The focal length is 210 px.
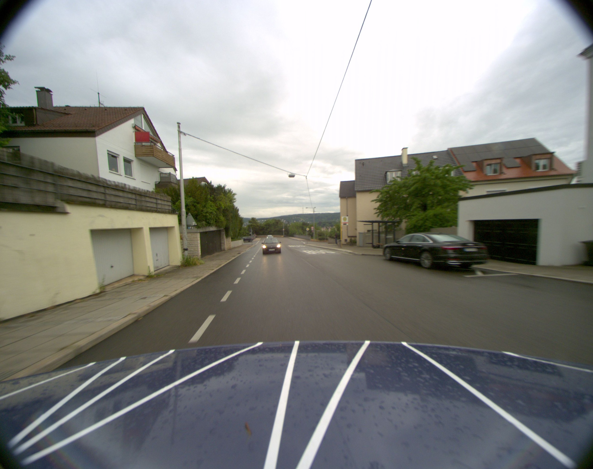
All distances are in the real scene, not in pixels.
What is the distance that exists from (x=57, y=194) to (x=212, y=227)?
13677 mm

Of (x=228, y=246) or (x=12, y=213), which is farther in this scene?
(x=228, y=246)

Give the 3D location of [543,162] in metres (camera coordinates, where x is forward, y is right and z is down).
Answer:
(21.39, 25.25, -7.63)

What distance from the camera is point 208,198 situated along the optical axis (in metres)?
17.7

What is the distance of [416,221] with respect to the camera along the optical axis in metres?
15.0

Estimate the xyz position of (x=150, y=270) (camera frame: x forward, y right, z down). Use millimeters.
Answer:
(9068, -6427, 1477)

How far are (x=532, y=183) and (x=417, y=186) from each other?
15.2m

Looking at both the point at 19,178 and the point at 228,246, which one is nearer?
the point at 19,178

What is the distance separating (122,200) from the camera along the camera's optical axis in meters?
7.92

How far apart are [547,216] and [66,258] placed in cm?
1602

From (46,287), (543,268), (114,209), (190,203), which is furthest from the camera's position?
(190,203)

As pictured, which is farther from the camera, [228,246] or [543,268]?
[228,246]

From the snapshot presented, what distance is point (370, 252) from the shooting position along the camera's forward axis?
15446 mm

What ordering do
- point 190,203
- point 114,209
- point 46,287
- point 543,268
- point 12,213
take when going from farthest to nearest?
1. point 190,203
2. point 543,268
3. point 114,209
4. point 46,287
5. point 12,213

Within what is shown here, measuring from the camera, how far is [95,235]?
6.85 m

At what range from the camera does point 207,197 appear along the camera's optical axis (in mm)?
15707

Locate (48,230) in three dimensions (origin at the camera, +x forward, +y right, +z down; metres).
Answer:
(5.04, -6.02, -0.15)

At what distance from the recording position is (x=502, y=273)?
299 inches

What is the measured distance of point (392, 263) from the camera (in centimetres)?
1130

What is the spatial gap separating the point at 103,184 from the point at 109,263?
2.73m

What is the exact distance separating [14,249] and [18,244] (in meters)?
0.12

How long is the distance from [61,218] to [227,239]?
20696 millimetres

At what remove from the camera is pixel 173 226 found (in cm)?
1162
